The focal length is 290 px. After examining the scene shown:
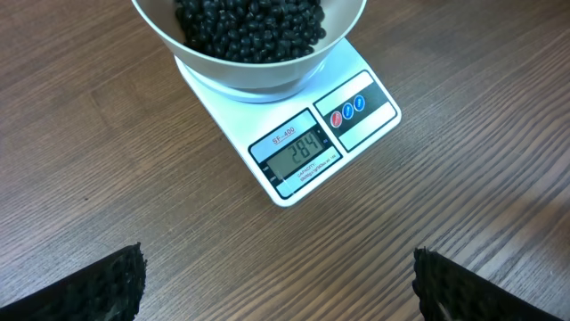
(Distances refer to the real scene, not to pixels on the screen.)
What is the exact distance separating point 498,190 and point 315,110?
0.206 m

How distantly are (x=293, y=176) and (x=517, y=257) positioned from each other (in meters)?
0.234

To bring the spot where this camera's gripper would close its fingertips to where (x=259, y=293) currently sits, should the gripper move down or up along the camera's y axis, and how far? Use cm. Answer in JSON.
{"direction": "down", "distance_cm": 7.6}

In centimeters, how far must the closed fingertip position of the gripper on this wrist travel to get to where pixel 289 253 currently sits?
16.2

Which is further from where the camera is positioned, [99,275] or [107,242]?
[107,242]

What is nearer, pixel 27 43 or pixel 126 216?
pixel 126 216

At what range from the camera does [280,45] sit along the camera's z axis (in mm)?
235

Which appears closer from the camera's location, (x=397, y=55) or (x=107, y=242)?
(x=107, y=242)

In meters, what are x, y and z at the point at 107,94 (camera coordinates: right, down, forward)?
(-0.166, -0.062, 0.265)

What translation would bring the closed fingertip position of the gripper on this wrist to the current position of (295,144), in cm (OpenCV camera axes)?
(0.9, -4.8, 15.7)

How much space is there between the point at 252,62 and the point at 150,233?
0.164 m

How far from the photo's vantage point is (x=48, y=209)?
23.5 cm

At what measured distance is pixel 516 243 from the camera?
28.0 centimetres

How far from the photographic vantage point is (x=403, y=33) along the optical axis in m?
0.323

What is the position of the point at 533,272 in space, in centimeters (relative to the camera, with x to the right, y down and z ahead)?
(23.7, 10.7, 27.5)

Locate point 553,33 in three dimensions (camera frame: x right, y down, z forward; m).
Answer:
(0.327, -0.157, 0.351)

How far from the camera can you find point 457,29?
334mm

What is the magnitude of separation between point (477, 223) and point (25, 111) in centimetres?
43.1

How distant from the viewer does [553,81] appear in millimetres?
334

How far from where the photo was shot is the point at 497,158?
30.0 cm

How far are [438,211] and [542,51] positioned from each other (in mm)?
249

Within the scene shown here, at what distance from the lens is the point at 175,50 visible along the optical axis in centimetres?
17.6

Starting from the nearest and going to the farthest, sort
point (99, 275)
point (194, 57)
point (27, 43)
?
point (99, 275) → point (194, 57) → point (27, 43)

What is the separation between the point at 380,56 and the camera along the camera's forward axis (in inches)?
12.26

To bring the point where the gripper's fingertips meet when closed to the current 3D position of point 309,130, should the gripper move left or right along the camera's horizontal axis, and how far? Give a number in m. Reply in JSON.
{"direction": "right", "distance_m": 0.021}

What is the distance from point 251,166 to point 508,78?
0.311 m

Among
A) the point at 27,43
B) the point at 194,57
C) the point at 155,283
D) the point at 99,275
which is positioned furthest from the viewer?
the point at 27,43
